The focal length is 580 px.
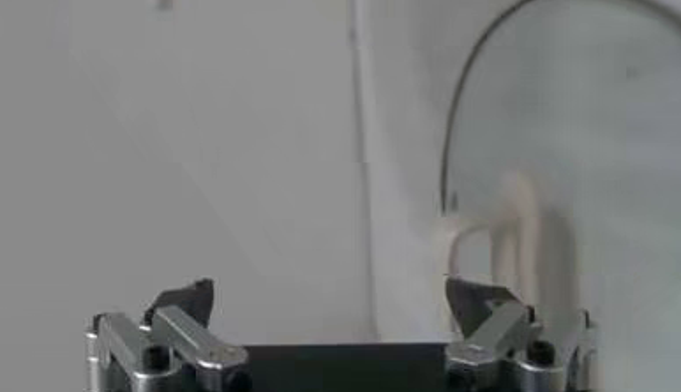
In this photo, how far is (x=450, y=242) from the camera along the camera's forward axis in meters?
0.273

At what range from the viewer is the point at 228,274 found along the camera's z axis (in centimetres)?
65.8

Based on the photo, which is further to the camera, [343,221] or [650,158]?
[343,221]

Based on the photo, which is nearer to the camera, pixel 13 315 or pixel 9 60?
pixel 9 60

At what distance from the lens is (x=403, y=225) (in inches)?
21.47

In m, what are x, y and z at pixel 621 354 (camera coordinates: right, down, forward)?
(0.125, 0.070, 0.271)

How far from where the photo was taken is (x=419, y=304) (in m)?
0.531

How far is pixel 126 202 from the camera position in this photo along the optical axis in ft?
1.998

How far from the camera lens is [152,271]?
0.636m

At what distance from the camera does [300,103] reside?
0.628 meters

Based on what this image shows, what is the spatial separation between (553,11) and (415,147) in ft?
0.711

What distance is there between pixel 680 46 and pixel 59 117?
54.5 centimetres

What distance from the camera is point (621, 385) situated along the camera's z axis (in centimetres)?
27.4

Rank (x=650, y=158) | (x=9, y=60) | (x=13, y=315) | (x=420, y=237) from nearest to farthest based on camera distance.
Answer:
(x=650, y=158) < (x=420, y=237) < (x=9, y=60) < (x=13, y=315)

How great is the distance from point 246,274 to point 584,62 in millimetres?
478

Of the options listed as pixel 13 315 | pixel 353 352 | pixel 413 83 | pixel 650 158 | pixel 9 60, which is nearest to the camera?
pixel 353 352

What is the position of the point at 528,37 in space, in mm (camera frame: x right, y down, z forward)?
(97, -82, 303)

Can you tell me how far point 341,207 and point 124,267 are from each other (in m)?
0.250

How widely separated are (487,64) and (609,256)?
134 millimetres

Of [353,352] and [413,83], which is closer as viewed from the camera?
[353,352]

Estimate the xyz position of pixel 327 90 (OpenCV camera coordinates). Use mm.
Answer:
(-15, -115, 631)

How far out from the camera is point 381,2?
0.522m

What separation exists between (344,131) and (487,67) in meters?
0.311
